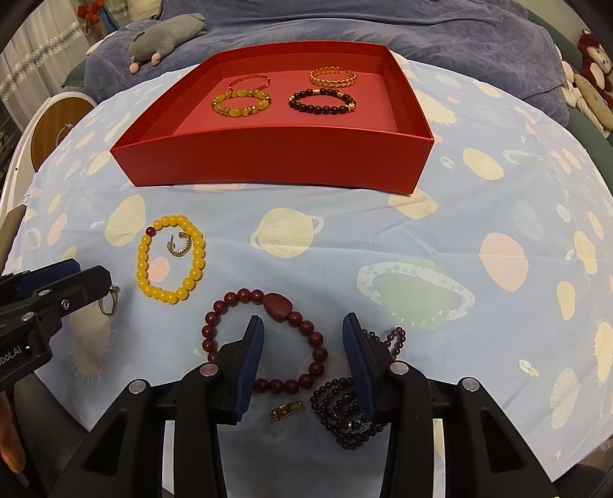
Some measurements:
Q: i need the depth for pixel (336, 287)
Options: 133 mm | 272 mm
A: 133 mm
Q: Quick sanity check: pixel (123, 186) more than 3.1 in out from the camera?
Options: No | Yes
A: Yes
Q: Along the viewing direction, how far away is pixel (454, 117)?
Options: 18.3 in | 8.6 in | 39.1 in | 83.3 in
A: 8.6 in
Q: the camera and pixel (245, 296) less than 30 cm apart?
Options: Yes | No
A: Yes
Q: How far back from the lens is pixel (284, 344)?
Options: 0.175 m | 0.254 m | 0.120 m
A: 0.120 m
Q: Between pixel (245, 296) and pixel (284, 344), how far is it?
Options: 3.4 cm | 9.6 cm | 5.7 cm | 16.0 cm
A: 3.4 cm
